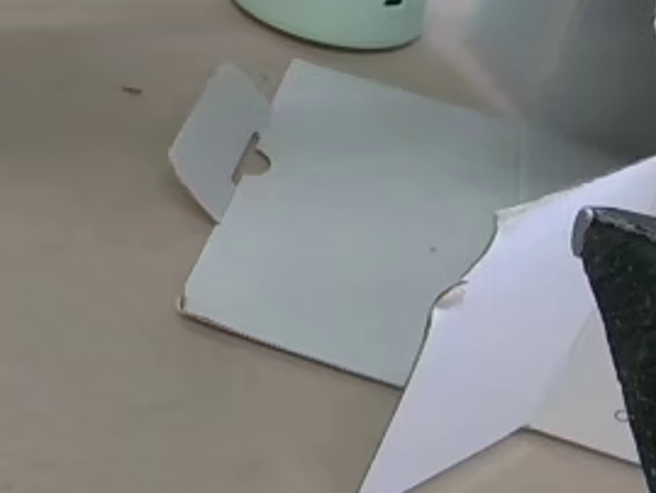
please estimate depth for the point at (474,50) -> 0.362 meters
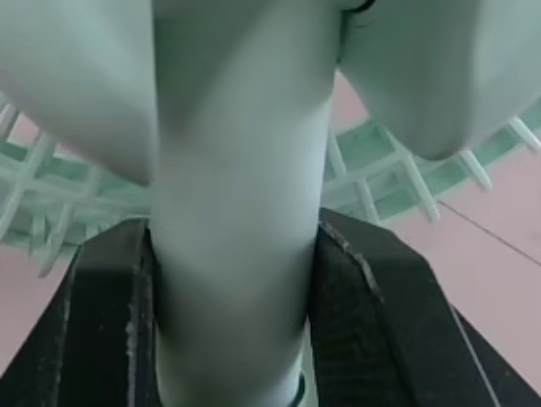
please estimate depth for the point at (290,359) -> 0.094 meters
